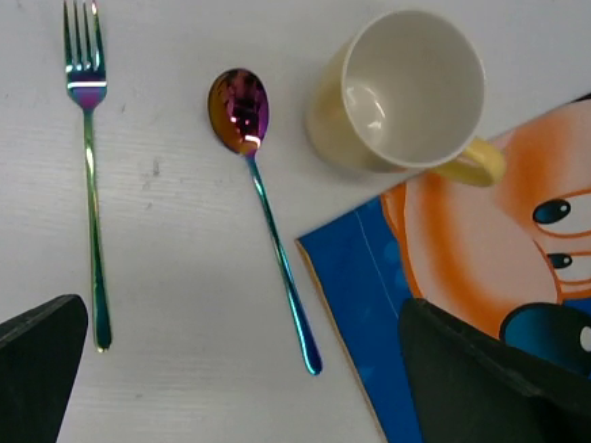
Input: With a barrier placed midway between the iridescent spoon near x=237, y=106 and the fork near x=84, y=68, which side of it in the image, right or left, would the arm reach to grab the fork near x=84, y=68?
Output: left
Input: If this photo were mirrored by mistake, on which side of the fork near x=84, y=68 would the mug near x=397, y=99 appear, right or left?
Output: left
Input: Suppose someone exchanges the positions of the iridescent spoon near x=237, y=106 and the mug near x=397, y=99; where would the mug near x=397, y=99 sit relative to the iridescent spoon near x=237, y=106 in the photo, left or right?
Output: left
